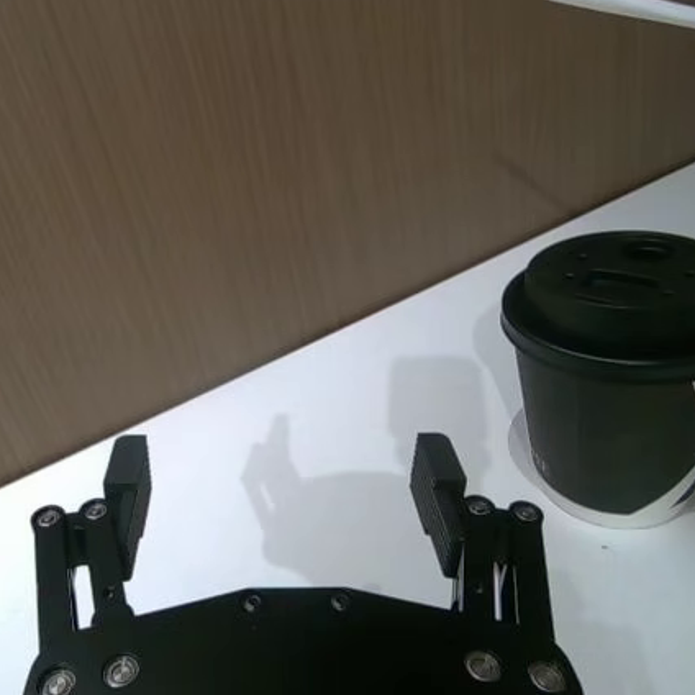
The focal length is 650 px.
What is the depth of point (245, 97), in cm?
36.4
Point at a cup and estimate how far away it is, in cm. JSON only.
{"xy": [636, 377], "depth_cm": 21.6}
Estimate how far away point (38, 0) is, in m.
0.300
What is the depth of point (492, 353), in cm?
39.3
